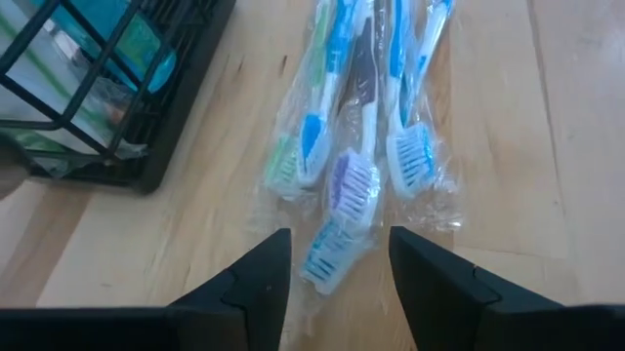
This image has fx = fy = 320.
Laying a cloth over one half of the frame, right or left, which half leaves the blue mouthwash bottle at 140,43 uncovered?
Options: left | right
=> right
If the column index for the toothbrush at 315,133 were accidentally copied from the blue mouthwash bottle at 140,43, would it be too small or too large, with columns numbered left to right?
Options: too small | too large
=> too small
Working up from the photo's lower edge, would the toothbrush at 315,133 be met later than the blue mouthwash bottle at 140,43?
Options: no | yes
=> no
